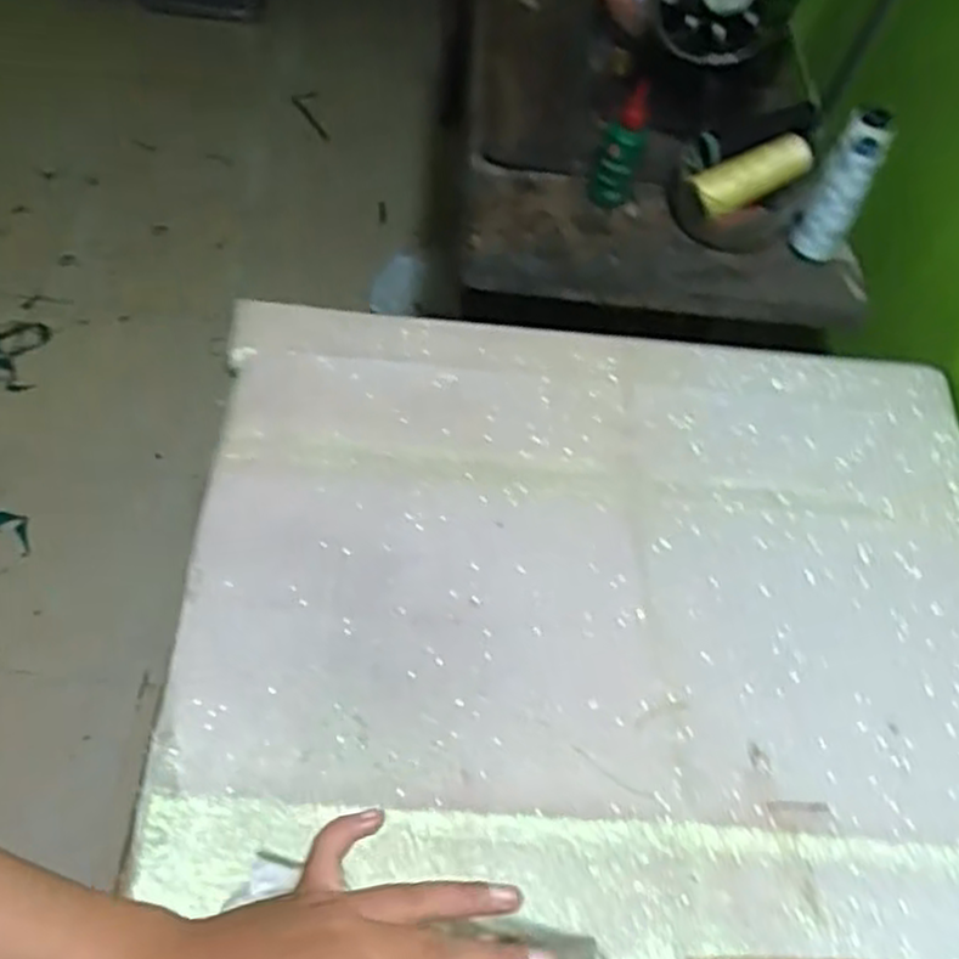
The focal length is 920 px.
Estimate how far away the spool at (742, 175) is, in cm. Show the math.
Edges: (697, 201), (813, 152)
True span ≈ 11.9 cm
Span in the image = √((813 - 697)² + (201 - 152)²) = 126 px
Distance from the camera = focal length · true span / span in the image = 920 · 11.9 / 126 = 86.9 cm
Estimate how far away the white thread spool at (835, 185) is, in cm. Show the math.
Edges: (881, 110), (805, 261)
True span ≈ 16.1 cm
Span in the image = √((881 - 805)² + (261 - 110)²) = 169 px
Distance from the camera = focal length · true span / span in the image = 920 · 16.1 / 169 = 87.6 cm
